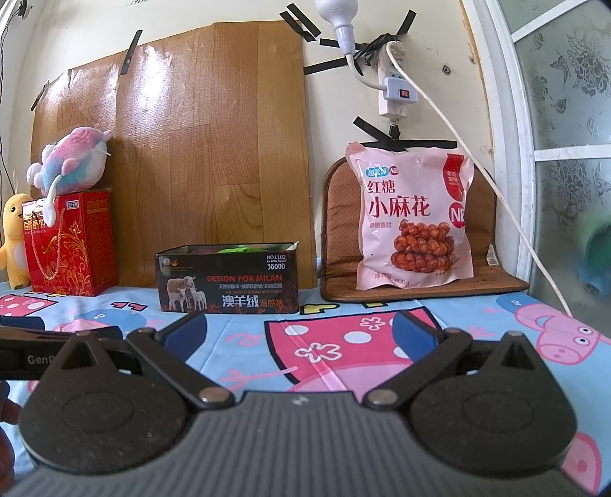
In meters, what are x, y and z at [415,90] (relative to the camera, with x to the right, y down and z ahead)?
(0.212, -0.277, 0.427)

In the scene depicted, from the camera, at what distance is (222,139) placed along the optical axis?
485 mm

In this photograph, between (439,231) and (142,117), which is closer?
(439,231)

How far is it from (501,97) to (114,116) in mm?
842

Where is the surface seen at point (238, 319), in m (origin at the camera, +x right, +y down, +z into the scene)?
(-0.076, 0.094, 0.349)

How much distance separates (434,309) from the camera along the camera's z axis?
0.334 metres

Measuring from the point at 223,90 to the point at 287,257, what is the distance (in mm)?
346

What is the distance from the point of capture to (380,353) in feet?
0.814

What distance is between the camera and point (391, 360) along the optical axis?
234mm

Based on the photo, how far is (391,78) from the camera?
41.0cm

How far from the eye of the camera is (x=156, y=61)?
0.462 meters

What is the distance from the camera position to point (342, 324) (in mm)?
322

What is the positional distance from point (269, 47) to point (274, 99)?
0.405ft

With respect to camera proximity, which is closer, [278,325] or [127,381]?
[127,381]

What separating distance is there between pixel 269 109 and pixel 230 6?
0.970 feet

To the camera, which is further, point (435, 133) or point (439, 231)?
point (435, 133)

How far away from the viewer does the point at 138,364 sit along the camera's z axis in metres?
0.074

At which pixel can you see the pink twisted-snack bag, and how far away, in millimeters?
[414, 216], 405 millimeters
